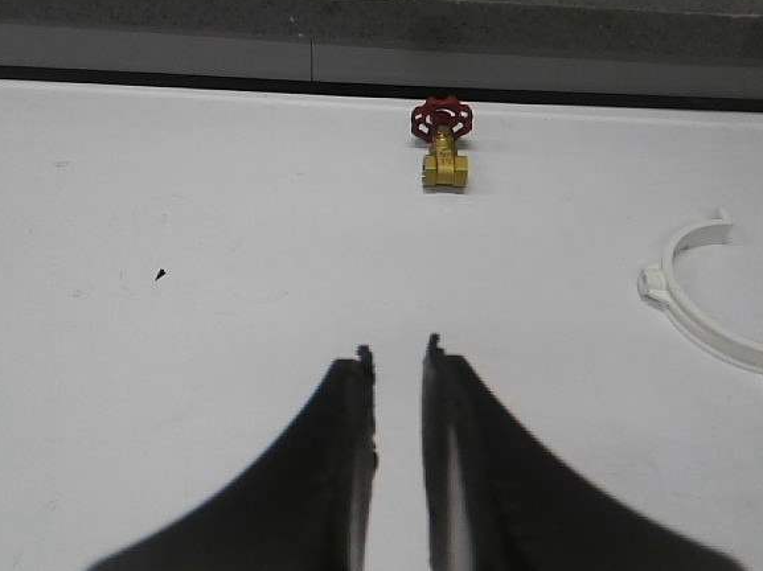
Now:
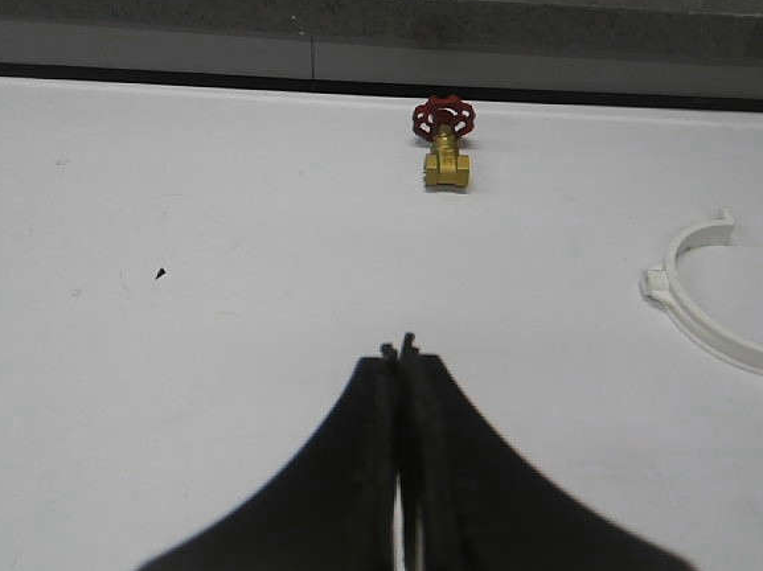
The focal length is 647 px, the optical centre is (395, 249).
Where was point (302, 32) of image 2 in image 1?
[300, 34]
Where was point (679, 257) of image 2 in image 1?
[676, 256]
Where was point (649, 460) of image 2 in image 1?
[648, 458]
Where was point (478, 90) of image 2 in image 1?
[475, 91]
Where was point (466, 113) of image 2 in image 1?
[464, 113]
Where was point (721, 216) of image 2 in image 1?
[718, 215]
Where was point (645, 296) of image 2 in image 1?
[643, 296]
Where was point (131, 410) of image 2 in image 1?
[132, 410]
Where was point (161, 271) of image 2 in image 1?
[161, 272]
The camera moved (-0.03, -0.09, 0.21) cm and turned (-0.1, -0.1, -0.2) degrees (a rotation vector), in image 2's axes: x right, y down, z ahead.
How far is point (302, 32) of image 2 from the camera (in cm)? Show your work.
Same point in image 1: (300, 34)
Lens distortion: small
Without the rotation = (300, 34) rotated by (0.1, 0.1, 0.2) degrees = (302, 32)
Disparity in x = 302 - 302 = 0 px, too small to triangulate
Depth by eye ≈ 55.8 cm
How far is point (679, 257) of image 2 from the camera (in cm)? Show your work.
Same point in image 1: (676, 256)
Lens distortion: small
Without the rotation = (676, 256) rotated by (0.1, 0.1, 0.2) degrees = (677, 256)
Disparity in x = 677 - 679 = -2 px, too small to triangulate
Depth by eye ≈ 47.0 cm
